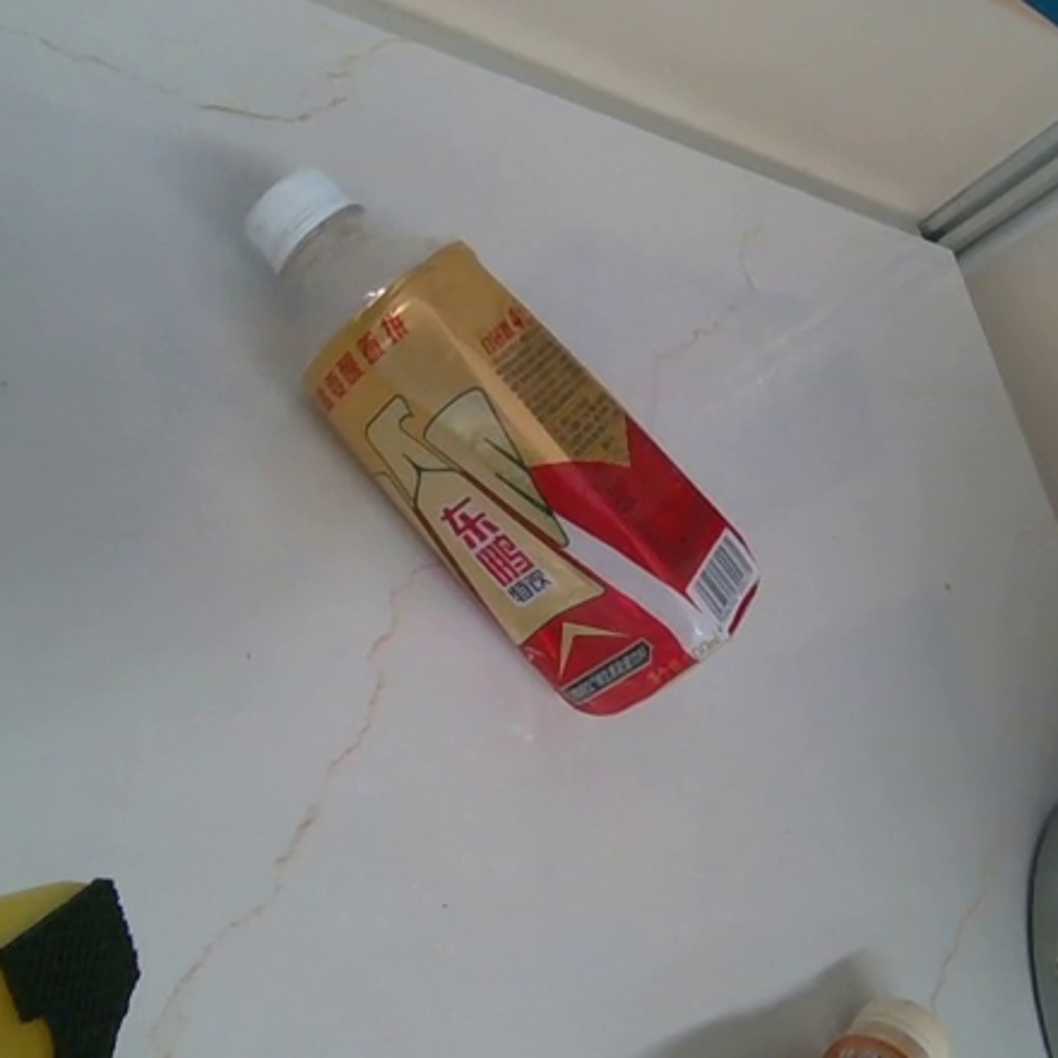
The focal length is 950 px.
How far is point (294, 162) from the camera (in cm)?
32.4
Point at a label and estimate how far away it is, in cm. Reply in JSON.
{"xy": [510, 458], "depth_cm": 25.8}
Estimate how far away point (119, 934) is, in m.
0.095
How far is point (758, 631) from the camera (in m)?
0.382
